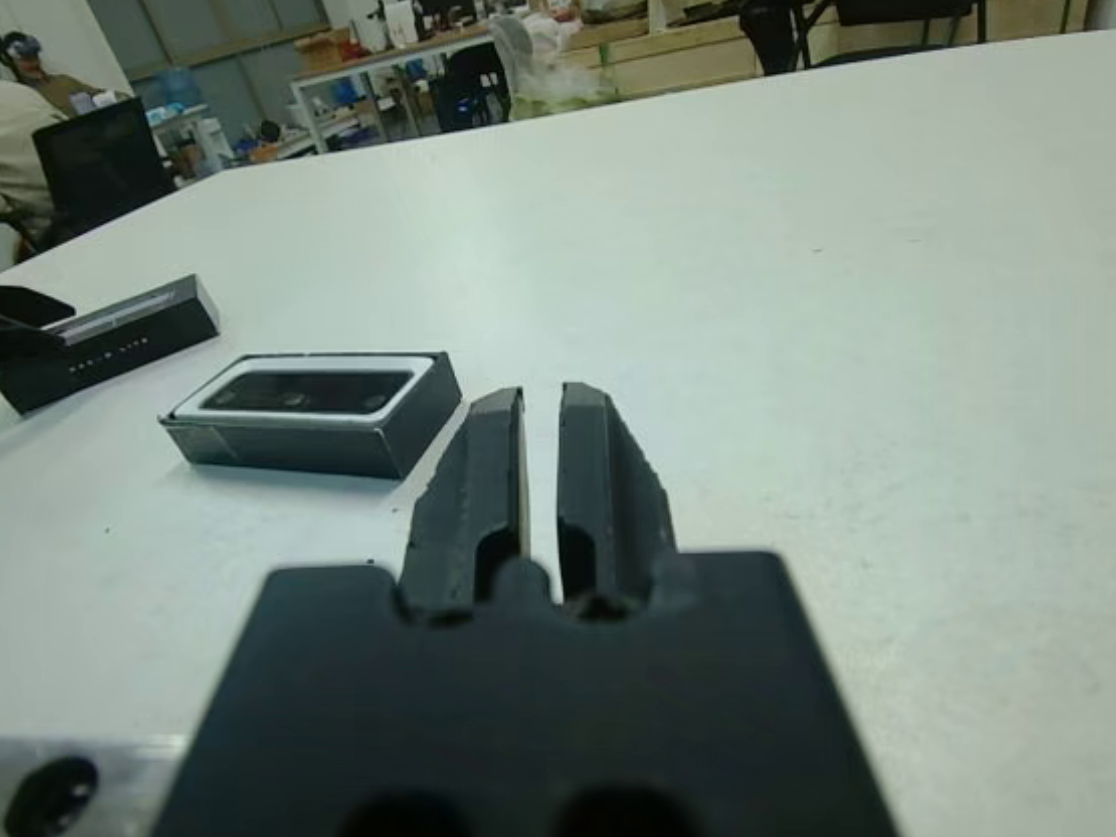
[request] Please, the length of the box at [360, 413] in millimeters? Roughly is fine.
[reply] The real-world length of the box at [360, 413] comes to approximately 114 millimeters.
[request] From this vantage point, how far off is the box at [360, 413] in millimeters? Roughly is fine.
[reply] Relative to the camera, the box at [360, 413] sits at a depth of 201 millimeters.
